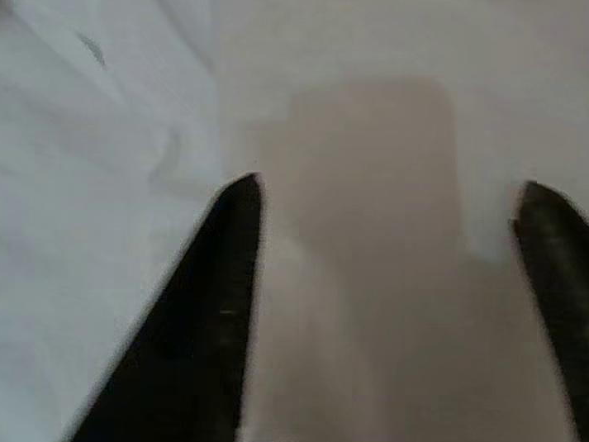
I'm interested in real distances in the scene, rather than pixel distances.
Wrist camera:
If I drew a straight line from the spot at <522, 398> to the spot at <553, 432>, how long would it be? Somewhere around 1.7cm.
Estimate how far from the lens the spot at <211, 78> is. Estimated at 21.9cm.
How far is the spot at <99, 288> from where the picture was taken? About 19.6cm from the camera.
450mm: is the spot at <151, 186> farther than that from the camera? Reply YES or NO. NO.
